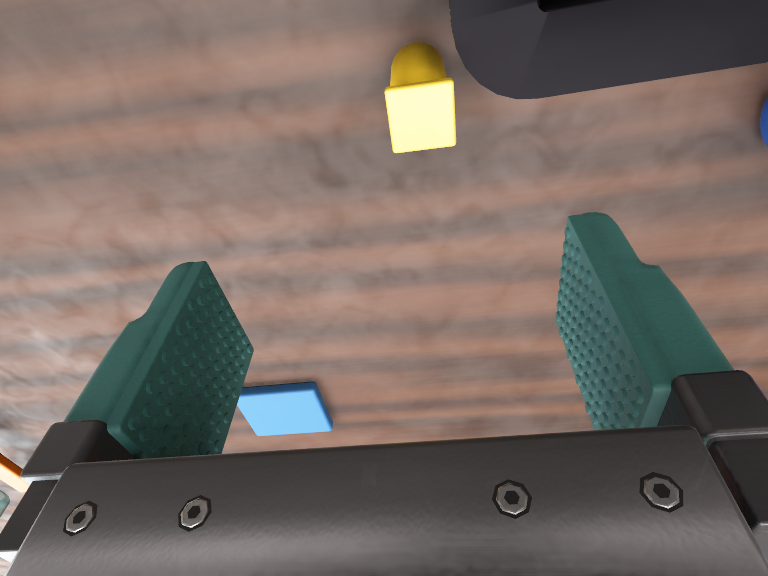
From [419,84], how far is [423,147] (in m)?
0.026

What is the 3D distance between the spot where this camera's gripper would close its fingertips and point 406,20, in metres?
0.162

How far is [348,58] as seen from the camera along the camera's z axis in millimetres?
237

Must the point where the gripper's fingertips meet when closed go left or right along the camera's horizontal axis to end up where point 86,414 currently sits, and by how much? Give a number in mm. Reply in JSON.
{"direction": "left", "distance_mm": 59}

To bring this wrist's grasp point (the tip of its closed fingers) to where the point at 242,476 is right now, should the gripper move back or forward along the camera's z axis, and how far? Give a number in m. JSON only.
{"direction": "back", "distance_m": 0.065}

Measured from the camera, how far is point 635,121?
255 mm

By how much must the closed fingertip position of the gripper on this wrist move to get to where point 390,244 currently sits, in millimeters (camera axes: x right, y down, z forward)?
(3, -31, 184)

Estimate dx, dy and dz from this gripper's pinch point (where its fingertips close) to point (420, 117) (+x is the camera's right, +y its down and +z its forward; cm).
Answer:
(1.4, -7.2, 6.0)

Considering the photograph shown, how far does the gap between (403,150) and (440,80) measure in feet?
0.106

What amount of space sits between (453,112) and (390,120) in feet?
0.086

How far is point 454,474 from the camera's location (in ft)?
0.202

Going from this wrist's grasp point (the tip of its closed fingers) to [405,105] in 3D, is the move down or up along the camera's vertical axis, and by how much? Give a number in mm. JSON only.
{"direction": "up", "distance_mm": 76}

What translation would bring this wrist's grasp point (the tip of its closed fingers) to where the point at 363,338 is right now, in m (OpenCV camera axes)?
(-0.018, 0.041, 0.249)

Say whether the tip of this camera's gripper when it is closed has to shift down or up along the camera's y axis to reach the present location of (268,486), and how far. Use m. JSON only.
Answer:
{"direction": "down", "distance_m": 0.027}

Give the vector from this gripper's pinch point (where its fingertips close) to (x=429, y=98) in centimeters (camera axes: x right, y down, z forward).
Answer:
(1.7, -7.8, 5.5)

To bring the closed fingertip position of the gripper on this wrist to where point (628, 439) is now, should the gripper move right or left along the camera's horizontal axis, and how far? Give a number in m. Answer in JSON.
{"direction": "right", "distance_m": 0.031}

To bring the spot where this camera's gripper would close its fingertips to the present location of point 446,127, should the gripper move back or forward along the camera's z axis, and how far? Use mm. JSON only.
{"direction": "forward", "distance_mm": 62}

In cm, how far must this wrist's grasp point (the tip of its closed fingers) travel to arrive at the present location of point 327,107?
16.2

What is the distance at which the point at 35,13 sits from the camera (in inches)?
8.94

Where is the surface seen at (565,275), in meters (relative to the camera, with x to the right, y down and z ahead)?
(0.047, -0.003, 0.118)
